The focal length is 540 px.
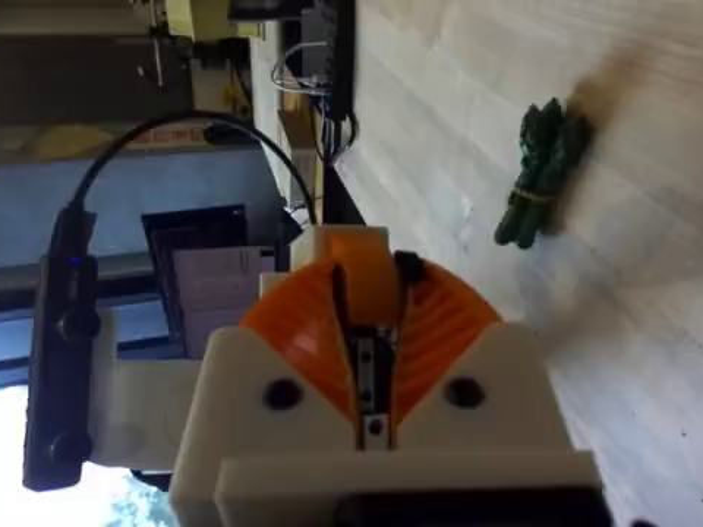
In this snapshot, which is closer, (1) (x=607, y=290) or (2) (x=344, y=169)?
(1) (x=607, y=290)

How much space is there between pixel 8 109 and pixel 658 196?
137.68 inches

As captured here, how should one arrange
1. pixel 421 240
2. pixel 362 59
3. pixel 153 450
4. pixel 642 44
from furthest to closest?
pixel 362 59, pixel 421 240, pixel 153 450, pixel 642 44

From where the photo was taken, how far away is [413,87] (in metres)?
0.526

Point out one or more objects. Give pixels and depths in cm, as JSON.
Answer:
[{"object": "dark green vegetable", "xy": [541, 173], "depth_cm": 31.5}]

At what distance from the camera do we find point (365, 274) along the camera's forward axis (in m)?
0.161

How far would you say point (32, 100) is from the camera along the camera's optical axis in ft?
10.034

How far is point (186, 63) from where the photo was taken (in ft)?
11.250

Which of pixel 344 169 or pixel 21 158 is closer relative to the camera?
pixel 344 169

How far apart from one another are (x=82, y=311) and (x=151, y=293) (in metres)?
3.101

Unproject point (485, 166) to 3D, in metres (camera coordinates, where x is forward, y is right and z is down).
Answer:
(0.409, 0.103, -0.075)

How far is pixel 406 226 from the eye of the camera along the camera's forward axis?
0.591 metres

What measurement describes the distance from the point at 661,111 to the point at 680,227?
2.17 inches

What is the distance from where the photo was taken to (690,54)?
0.230 meters

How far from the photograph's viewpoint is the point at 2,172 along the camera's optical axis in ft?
8.845

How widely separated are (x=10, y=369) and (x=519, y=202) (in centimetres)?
336.0

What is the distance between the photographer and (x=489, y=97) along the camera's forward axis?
1.283ft

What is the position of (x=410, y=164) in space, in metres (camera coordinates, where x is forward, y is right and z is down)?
(0.557, 0.062, -0.103)
